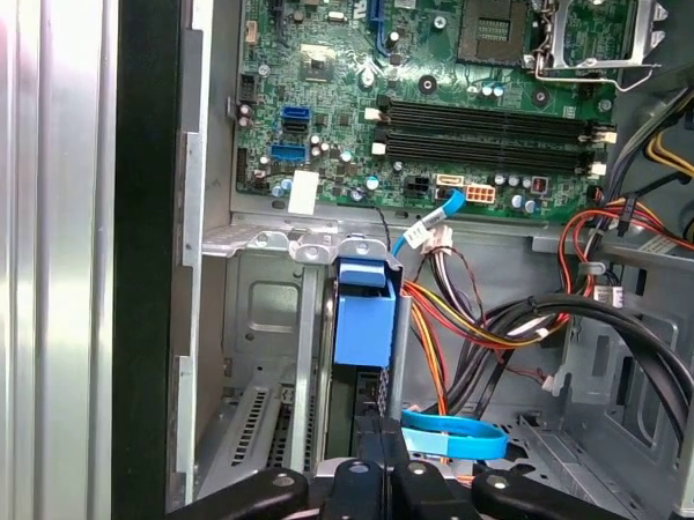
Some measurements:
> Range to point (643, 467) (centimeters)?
Roughly 24.8 centimeters.
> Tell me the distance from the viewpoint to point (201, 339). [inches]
Roughly 10.3 inches.
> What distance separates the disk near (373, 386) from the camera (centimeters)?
Roughly 17.9 centimeters.
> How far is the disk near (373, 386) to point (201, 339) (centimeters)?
Roughly 12.4 centimeters.
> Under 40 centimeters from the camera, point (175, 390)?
Yes.
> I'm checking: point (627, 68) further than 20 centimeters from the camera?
Yes.
